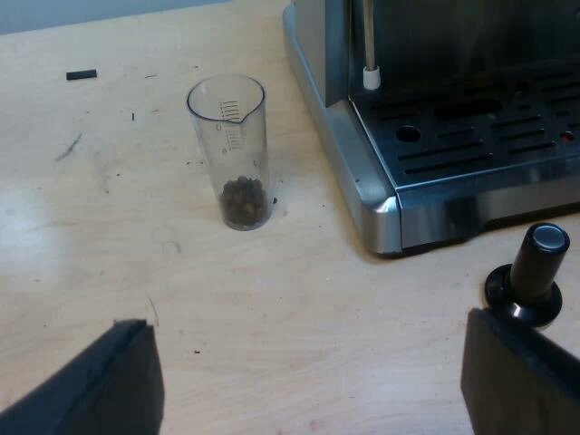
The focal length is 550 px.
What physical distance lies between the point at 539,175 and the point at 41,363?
36.3 centimetres

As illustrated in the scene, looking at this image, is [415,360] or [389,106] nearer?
[415,360]

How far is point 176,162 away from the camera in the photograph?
49.3 cm

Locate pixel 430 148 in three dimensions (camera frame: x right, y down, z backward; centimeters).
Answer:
(9.8, -6.1, -40.6)

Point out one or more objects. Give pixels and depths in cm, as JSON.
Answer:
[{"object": "espresso machine", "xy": [362, 181], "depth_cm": 39.2}, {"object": "thin steam wand", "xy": [370, 54], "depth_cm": 39.9}, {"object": "table", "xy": [91, 236], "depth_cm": 44.0}, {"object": "slotted drip tray", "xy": [480, 136], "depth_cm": 41.2}]

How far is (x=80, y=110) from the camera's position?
55.1cm

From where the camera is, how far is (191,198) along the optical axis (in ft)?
1.516

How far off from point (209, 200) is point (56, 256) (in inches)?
4.94

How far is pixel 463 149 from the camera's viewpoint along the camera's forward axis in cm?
40.4

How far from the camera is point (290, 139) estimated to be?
0.507 metres

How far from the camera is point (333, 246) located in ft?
1.381

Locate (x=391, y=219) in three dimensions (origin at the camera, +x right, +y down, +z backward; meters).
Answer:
(0.064, -0.008, -0.376)

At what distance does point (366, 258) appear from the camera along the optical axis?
0.411 m

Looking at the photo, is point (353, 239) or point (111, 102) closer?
point (353, 239)

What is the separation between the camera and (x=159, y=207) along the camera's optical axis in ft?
1.500

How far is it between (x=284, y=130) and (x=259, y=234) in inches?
5.05

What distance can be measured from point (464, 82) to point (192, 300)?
0.923 ft

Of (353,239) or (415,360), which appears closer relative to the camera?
(415,360)
